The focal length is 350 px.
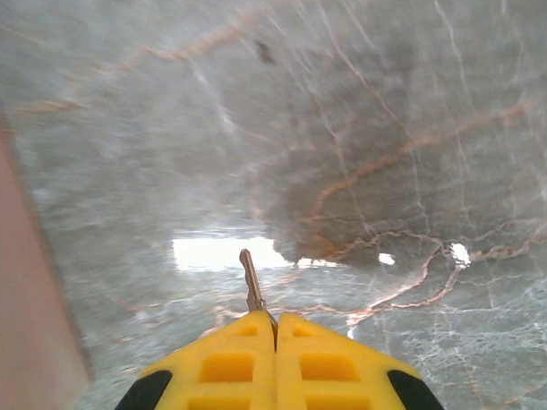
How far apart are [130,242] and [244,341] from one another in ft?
0.234

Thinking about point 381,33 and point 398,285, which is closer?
point 381,33

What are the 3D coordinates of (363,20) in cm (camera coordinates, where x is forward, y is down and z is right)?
(8.9, -4.8, 2.3)

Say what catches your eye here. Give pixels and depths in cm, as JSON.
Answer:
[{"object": "key", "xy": [250, 286], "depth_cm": 12.3}]

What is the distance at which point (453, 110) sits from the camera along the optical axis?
9.1cm

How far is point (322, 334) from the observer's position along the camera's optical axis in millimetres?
79

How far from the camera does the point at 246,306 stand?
12.6 centimetres

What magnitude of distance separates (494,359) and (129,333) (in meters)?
0.134

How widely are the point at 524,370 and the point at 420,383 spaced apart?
0.254 feet

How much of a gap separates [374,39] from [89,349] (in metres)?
0.162

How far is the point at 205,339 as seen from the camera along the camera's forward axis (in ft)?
0.253

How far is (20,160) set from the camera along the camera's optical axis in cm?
12.7

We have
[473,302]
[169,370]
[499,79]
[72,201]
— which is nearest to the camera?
[169,370]

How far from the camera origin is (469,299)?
0.107m

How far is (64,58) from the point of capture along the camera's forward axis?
110mm

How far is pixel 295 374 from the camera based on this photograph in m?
0.064

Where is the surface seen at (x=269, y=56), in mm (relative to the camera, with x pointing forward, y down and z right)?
(97, -41, -1)

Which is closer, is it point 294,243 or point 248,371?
point 248,371
